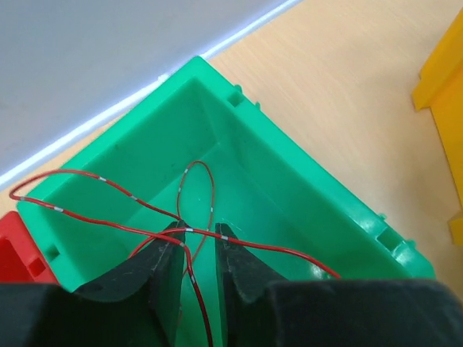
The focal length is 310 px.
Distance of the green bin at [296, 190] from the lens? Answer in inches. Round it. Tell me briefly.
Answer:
It's 6 inches away.
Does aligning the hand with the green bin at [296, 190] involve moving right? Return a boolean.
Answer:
True
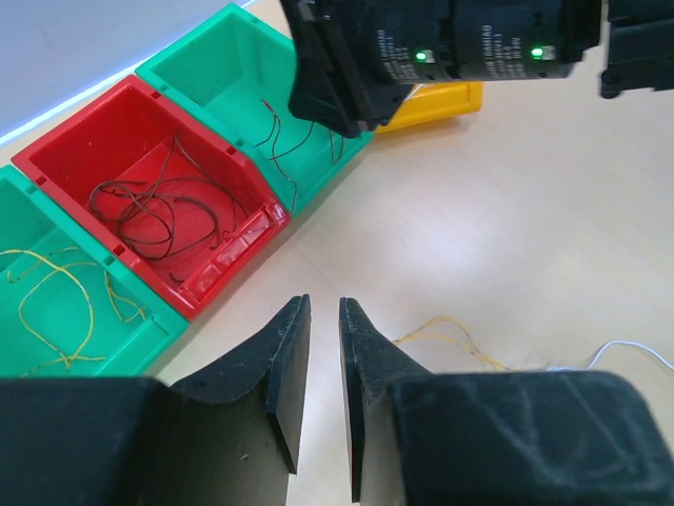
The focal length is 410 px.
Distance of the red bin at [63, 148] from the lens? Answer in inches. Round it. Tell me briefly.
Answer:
It's 13 inches away.
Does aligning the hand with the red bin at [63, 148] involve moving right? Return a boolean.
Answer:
False
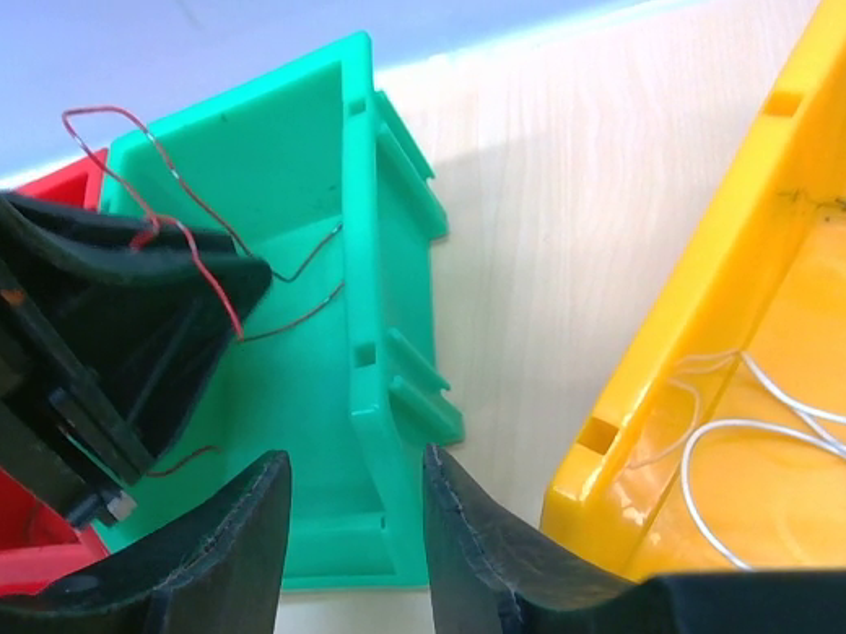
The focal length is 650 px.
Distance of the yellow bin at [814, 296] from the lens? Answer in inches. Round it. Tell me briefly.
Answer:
It's 8 inches away.
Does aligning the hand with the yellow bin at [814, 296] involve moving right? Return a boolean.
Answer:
True
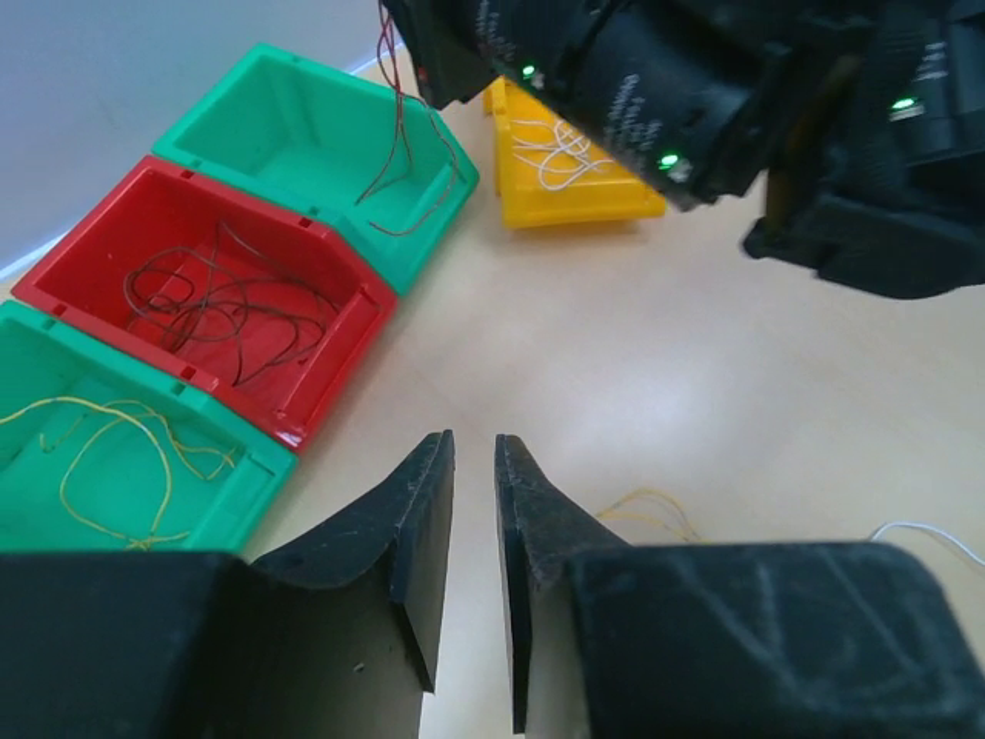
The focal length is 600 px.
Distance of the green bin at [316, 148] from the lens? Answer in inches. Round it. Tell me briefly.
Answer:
It's 19 inches away.
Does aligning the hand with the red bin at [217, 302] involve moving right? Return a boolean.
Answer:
False
